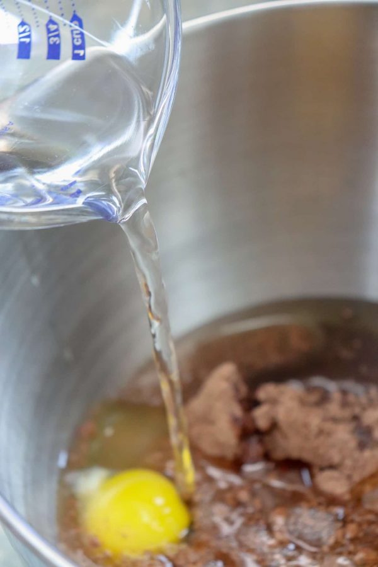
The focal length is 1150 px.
farther target (the spot at pixel 40,83, the spot at pixel 210,110): the spot at pixel 210,110
the cracked raw egg depth from viewpoint: 42.8cm
the stream of pouring water range from camera: 42.7cm
the spot at pixel 193,176 depth (from camera): 48.8cm
range to the spot at pixel 225,230: 50.7cm
